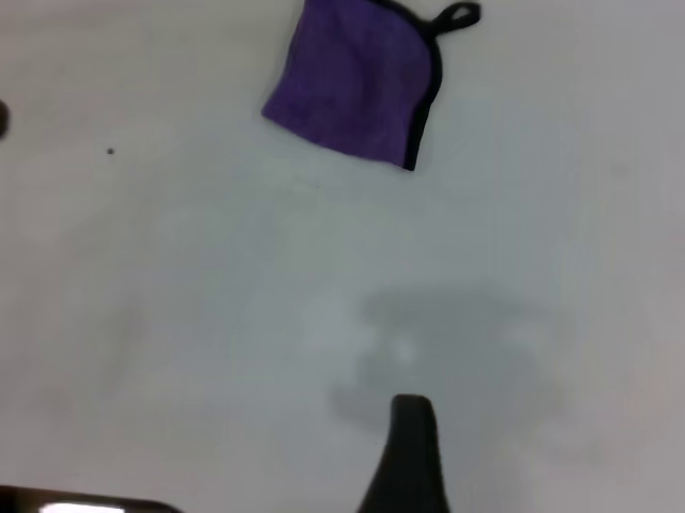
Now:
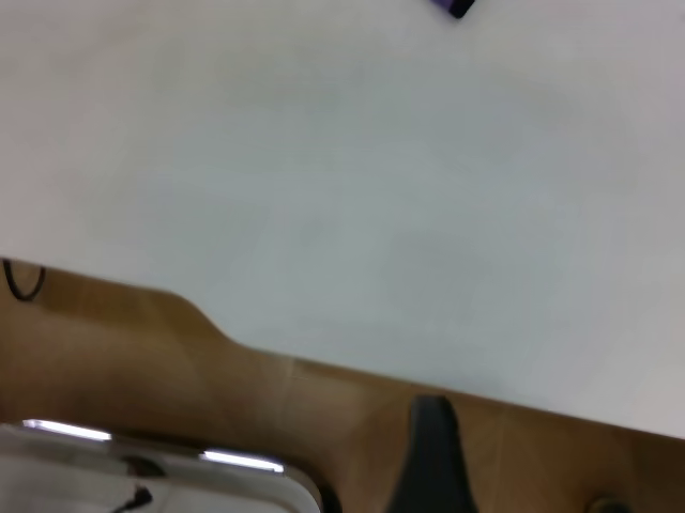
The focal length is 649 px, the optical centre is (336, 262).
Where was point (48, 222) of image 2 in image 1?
[39, 442]
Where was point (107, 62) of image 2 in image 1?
[75, 277]
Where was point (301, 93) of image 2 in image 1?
[264, 287]
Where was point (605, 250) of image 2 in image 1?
[567, 412]
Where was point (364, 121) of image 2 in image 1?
[328, 308]
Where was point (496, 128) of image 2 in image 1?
[453, 303]
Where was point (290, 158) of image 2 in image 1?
[261, 353]
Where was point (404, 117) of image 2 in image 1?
[365, 300]
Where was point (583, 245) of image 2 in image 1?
[547, 409]
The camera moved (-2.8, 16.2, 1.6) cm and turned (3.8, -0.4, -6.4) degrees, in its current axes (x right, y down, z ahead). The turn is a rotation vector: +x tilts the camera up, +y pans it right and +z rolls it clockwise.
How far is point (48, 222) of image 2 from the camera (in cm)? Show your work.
Match in image 1: (39, 442)
Lens distortion: small
Without the rotation = (39, 442) rotated by (-3.8, 0.4, 6.4) degrees = (18, 454)
Disparity in y = 454 - 222 = 232 px
Pixels from centre = 454 - 262 = 192 px
Depth = (focal length × move down - pixels from centre × move ahead) / disparity = (649 × 16.2 - 192 × 1.6) / 232 = (10513.8 - 307.2) / 232 = 10206.6 / 232 = 44.0 cm
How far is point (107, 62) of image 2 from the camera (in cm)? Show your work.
Match in image 1: (75, 277)
Lens distortion: small
Without the rotation = (75, 277) rotated by (-3.8, 0.4, 6.4) degrees = (77, 291)
Disparity in y = 291 - 62 = 229 px
Pixels from centre = 291 - 262 = 29 px
Depth = (focal length × move down - pixels from centre × move ahead) / disparity = (649 × 16.2 - 29 × 1.6) / 229 = (10513.8 - 46.4) / 229 = 10467.4 / 229 = 45.7 cm
